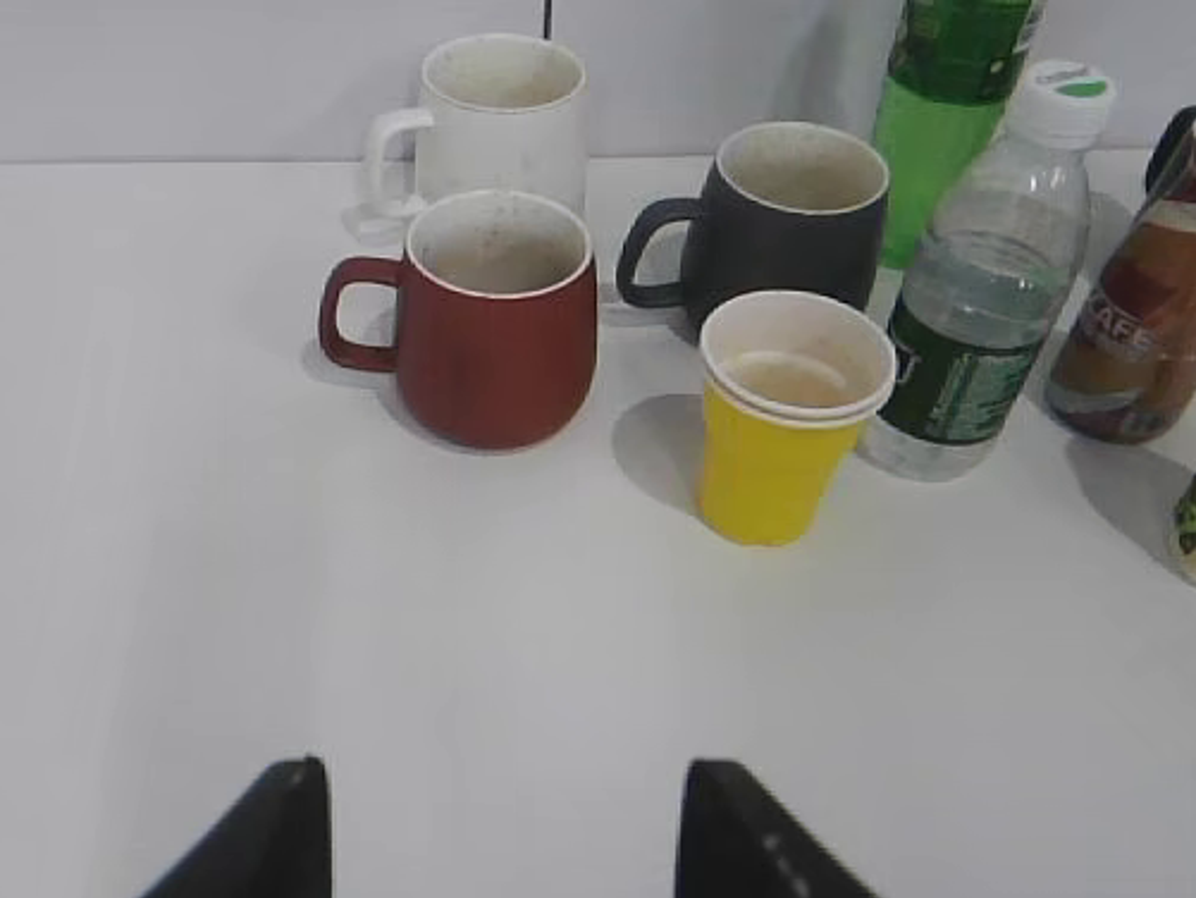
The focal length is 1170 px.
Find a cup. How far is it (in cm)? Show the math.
Pixel: (492, 352)
Edges: (457, 197), (457, 443)
Apparent span = 443 - 197 = 246 px
True span ≈ 10.3 cm
Distance from the camera = focal length · true span / apparent span = 1170 · 10.3 / 246 = 49.0 cm
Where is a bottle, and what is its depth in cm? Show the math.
Pixel: (1003, 249)
Edges: (901, 473), (1086, 67)
Apparent span = √((1086 - 901)² + (473 - 67)²) = 446 px
True span ≈ 16.7 cm
Distance from the camera = focal length · true span / apparent span = 1170 · 16.7 / 446 = 43.8 cm
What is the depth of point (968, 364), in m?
0.453
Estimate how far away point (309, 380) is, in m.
0.539
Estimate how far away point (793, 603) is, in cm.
45.5
